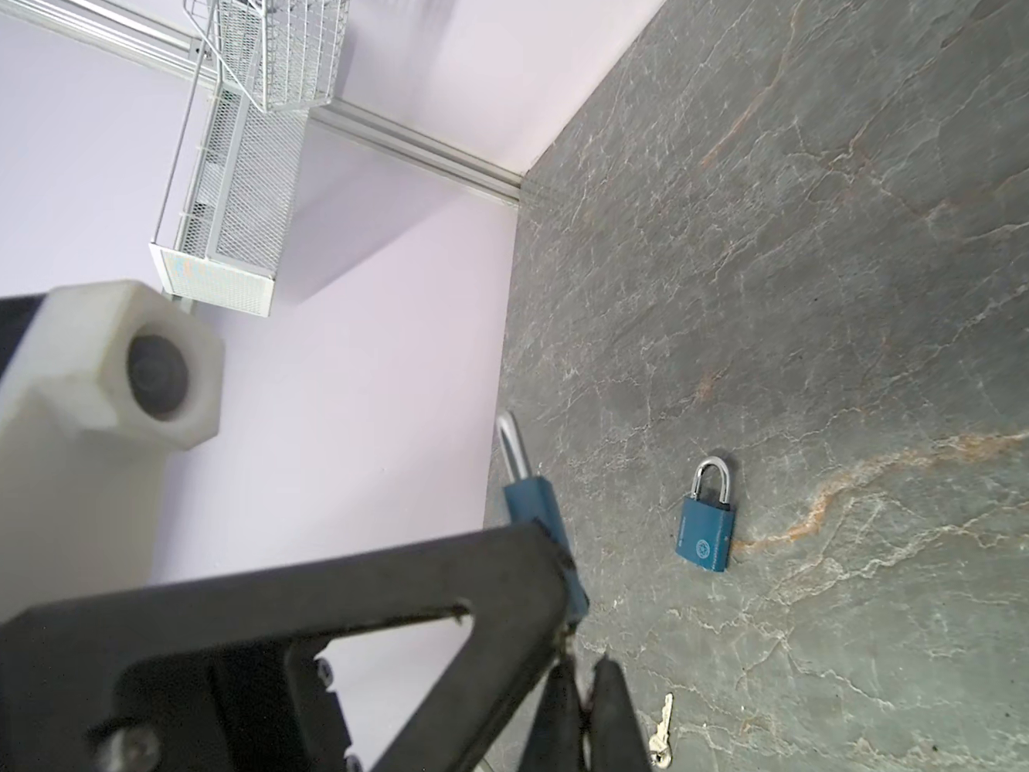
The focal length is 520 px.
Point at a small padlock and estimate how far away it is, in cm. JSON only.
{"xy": [704, 539], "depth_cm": 31.6}
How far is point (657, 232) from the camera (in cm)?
43.9
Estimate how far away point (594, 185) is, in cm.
56.3
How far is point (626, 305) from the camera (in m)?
0.463
